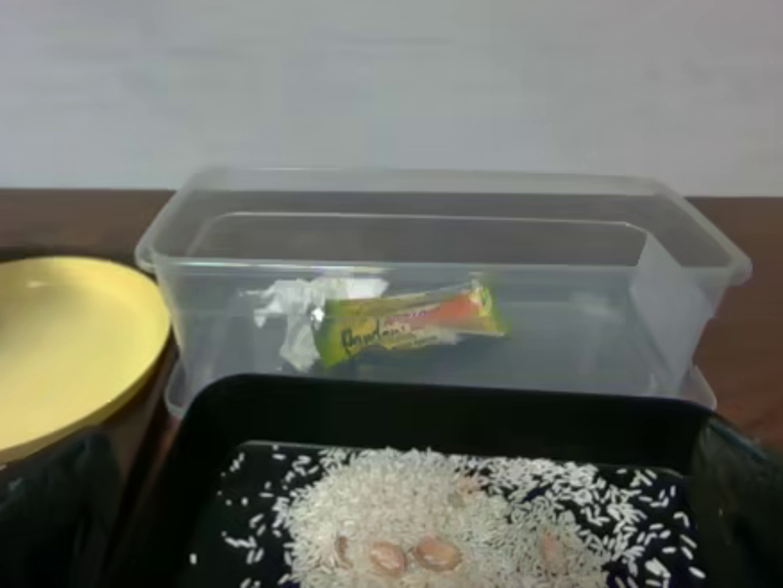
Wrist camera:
- the plate at column 0, row 358 along-axis offset from the jaw tips: 23.6cm
- the plate at column 0, row 358 offset from gripper (L/R): left by 25.2cm
